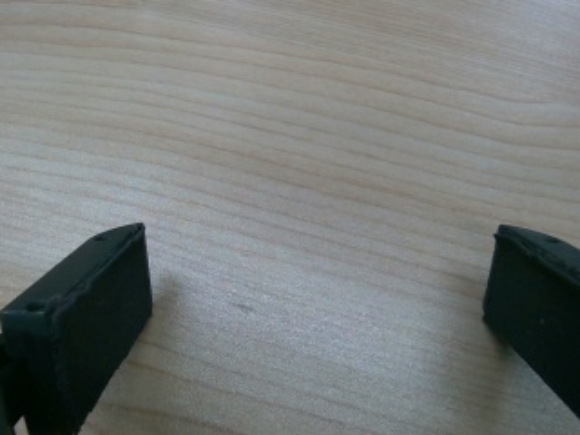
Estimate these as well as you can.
- Has pixel (73, 96) got more than 3 inches of space between it and the camera?
- yes
- What is the distance between the camera and the bare counter seen at (307, 136) in inches? No need to be exact. Don't use digits.
- five inches
- What depth would a depth sensor at the camera report for pixel (512, 296) in inches? No need to be exact. Don't use digits.
- three inches
- Measure how much further back pixel (506, 120) is relative to pixel (77, 385). In inches, please. No need to be exact. Don't use digits.
- three inches
- Check whether the distance from the camera to pixel (144, 127) is below 3.4 inches.
- no
- how far away is pixel (138, 160) from the camera in this shot
In inches, please. No need to be exact. Don't use digits.
- five inches
- Range to pixel (435, 138) in inches? No need to be exact. Don't use digits.
- five inches
